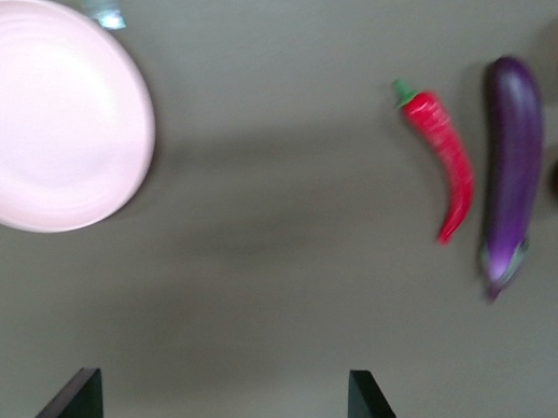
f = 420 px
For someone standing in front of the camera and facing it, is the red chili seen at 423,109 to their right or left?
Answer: left
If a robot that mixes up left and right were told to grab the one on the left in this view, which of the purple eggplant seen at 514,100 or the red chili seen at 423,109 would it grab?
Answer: the purple eggplant
